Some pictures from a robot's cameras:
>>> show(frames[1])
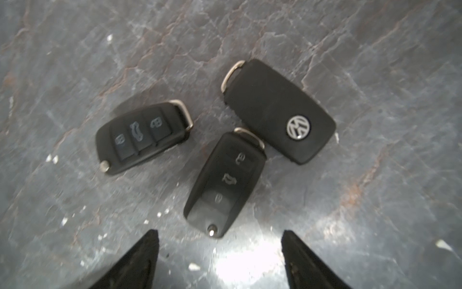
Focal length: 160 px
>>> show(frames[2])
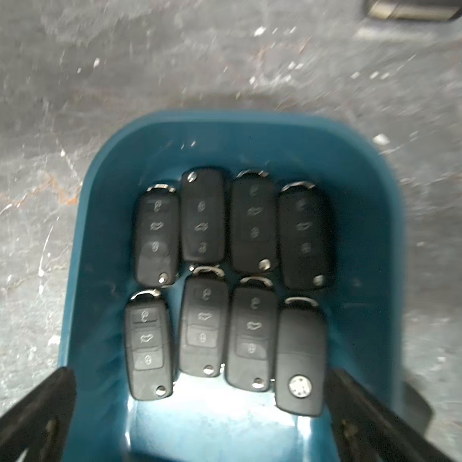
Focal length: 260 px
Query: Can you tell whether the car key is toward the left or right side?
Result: right
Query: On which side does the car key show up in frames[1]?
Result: left
